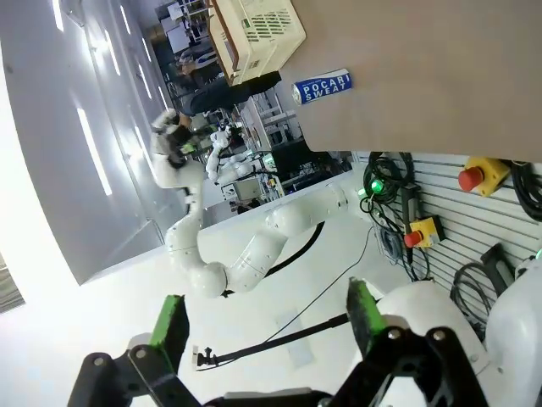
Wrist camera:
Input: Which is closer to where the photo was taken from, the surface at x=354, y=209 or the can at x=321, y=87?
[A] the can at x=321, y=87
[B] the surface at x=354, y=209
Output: A
